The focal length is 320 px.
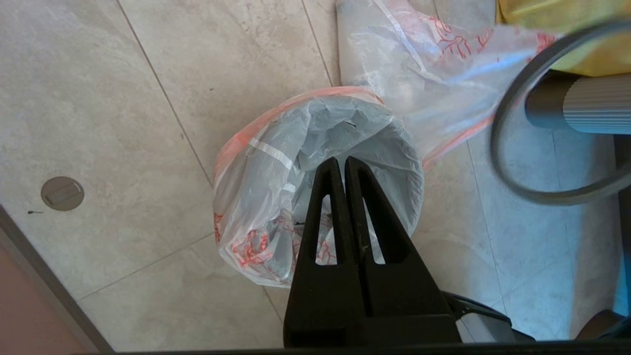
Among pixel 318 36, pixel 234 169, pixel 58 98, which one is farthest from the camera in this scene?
pixel 318 36

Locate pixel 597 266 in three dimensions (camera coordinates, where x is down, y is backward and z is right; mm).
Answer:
(308, -1151, 1012)

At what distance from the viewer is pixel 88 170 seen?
1.839 feet

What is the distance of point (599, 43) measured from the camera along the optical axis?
622mm

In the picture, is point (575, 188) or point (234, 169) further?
point (575, 188)

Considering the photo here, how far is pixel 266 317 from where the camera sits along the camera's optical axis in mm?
710

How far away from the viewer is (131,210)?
591 millimetres

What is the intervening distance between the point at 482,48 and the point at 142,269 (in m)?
0.747

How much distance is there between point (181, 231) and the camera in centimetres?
62.5

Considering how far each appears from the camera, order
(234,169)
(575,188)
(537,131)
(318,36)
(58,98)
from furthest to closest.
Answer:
(575,188), (537,131), (318,36), (58,98), (234,169)

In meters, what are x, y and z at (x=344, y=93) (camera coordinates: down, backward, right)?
(-0.107, -0.398, 0.035)

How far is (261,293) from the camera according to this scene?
0.695m

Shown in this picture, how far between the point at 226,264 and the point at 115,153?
0.967ft

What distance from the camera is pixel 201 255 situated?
0.643 metres

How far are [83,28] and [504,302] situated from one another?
49.47 inches

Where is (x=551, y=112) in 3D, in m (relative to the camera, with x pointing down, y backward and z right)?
(-0.159, -0.748, 0.548)

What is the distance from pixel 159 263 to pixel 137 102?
0.304m

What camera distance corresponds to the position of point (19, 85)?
0.514m

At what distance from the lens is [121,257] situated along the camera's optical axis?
597mm

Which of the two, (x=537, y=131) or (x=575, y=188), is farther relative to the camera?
(x=575, y=188)

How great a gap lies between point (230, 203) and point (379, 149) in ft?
0.707

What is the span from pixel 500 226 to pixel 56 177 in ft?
3.535

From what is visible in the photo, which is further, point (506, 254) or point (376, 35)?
point (506, 254)
